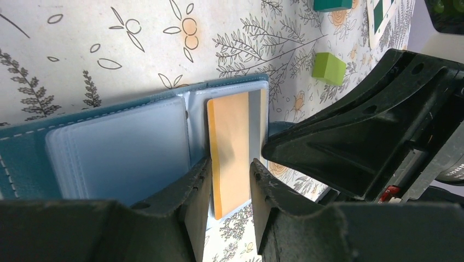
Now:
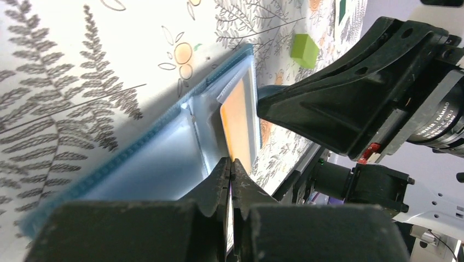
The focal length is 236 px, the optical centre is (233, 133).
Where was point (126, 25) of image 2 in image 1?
[122, 80]
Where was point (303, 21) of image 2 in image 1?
[325, 38]
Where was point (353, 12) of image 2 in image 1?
[395, 16]
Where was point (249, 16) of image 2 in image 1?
[256, 46]
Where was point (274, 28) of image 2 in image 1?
[288, 52]
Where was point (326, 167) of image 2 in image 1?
hidden
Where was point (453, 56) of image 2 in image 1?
out of view
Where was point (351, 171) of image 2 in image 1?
hidden
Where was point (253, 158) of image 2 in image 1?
hidden
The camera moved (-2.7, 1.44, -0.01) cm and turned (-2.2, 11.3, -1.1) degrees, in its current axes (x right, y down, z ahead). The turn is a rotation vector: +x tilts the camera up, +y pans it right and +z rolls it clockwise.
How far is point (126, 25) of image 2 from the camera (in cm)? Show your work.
In image 1: (122, 80)
Lens distortion: small
Corrected for the turn = (122, 80) rotated by (2.2, -11.3, 1.1) degrees = (58, 60)
Parallax in x = 58 − 126 = -68 px
Pixels from centre = 58 − 233 = -175 px
Depth = (focal length × move right − pixels from centre × move ahead) ÷ parallax = (236 × (-2.7) − (-175) × (-0.01)) ÷ (-68) = (-637.2 − 1.75) ÷ (-68) = -638.95 ÷ (-68) = 9.4 cm
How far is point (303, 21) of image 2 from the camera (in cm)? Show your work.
In image 1: (325, 38)
Lens distortion: small
Corrected for the turn = (325, 38) rotated by (2.2, -11.3, 1.1) degrees = (277, 34)
Parallax in x = 277 − 303 = -26 px
Pixels from centre = 277 − 233 = 44 px
Depth = (focal length × move right − pixels from centre × move ahead) ÷ parallax = (236 × (-2.7) − 44 × (-0.01)) ÷ (-26) = (-637.2 − (-0.44)) ÷ (-26) = -636.76 ÷ (-26) = 24.5 cm
